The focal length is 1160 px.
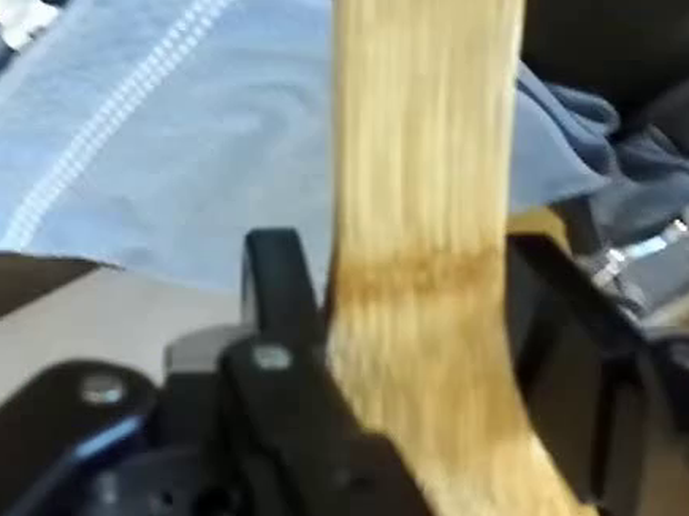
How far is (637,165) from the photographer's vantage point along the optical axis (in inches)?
25.86

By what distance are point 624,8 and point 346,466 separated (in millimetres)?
511

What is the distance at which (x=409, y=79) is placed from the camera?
0.147 m

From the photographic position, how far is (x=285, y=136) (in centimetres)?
57.2

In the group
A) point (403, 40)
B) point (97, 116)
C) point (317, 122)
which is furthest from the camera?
point (317, 122)

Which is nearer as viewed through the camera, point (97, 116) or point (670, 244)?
point (97, 116)

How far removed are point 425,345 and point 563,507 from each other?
3.1 cm

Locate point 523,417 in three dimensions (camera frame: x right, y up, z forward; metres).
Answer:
(0.024, -0.022, 0.165)

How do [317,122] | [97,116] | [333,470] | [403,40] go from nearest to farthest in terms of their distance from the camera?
[333,470] < [403,40] < [97,116] < [317,122]

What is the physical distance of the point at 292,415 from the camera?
0.116 m

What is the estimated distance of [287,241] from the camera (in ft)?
0.534

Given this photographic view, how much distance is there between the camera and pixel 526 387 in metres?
0.162

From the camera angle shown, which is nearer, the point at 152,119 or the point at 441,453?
the point at 441,453

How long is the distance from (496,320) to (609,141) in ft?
1.682

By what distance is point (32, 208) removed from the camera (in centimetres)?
55.5

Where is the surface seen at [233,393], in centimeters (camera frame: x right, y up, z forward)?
(-1.2, -1.4, 12.2)

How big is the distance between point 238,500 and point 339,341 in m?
0.041

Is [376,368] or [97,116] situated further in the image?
[97,116]

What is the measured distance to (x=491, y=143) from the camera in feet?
0.499

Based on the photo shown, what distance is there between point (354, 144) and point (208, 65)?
369 mm

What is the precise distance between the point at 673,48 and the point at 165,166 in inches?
10.53

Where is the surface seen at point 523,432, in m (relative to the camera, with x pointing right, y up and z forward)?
(0.024, -0.024, 0.165)

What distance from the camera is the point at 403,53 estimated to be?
0.479 ft
